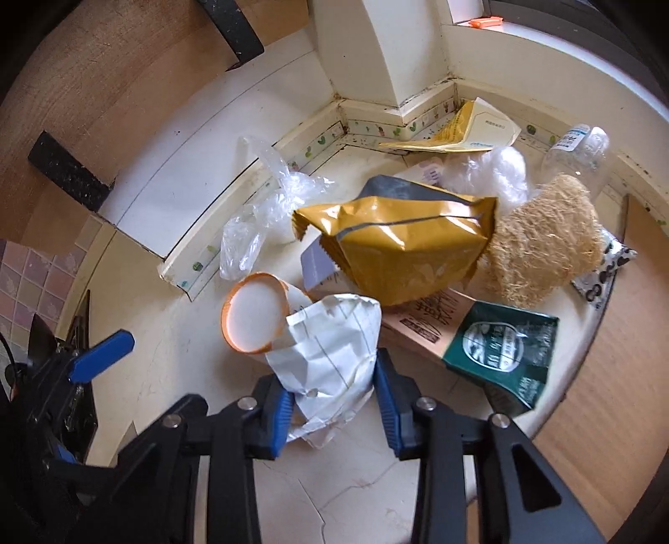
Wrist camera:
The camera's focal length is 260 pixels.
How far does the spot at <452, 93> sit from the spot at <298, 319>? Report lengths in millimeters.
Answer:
approximately 282 millimeters
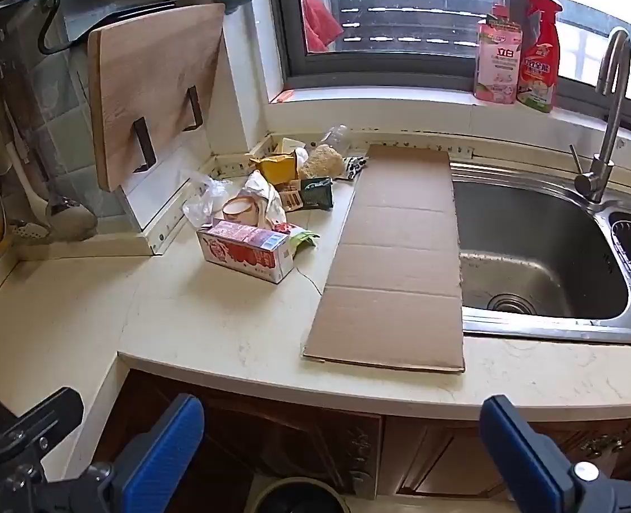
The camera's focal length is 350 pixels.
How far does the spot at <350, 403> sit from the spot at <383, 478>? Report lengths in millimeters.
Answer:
approximately 434 millimeters
